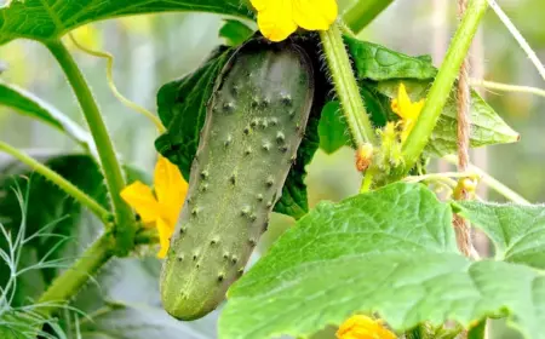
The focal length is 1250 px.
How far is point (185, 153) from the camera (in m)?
0.497
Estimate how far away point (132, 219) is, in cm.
53.2
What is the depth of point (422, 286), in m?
0.343
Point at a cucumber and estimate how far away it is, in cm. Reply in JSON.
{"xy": [237, 173], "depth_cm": 43.8}
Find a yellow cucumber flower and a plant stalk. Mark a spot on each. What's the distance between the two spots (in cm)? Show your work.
Yellow cucumber flower: pixel (160, 201), depth: about 49.7 cm
Plant stalk: pixel (102, 147), depth: about 52.4 cm
Difference in the image plane: about 3.5 cm
Depth difference = 52.4 - 49.7 = 2.7 cm
Distance = sqrt(difference in the image plane^2 + depth difference^2) = sqrt(3.5^2 + 2.7^2) = 4.4 cm
